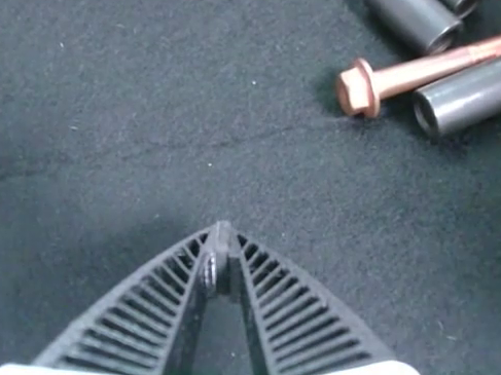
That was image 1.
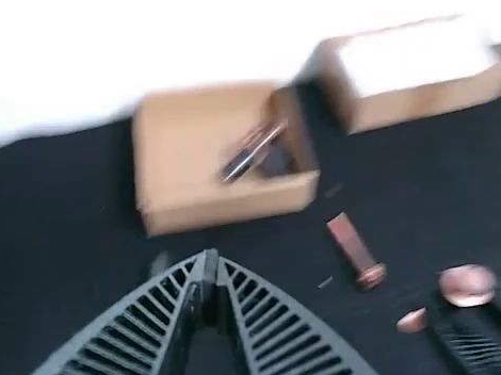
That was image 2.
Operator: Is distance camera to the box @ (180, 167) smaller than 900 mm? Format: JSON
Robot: {"result": true}
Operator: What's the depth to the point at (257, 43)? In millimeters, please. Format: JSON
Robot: {"result_mm": 542}
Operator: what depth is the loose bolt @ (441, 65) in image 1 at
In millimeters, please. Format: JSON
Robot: {"result_mm": 152}
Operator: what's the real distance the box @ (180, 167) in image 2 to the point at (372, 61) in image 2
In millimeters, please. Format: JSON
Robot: {"result_mm": 247}
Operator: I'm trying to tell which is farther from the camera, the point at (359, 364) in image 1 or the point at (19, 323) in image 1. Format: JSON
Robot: {"result": "point at (19, 323) in image 1"}
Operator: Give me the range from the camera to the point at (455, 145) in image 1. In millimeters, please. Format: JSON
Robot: {"result_mm": 154}
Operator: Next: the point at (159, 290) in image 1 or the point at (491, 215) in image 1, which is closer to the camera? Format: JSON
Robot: {"result": "point at (159, 290) in image 1"}
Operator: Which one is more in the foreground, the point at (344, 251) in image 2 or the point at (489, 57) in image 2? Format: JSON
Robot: {"result": "point at (344, 251) in image 2"}
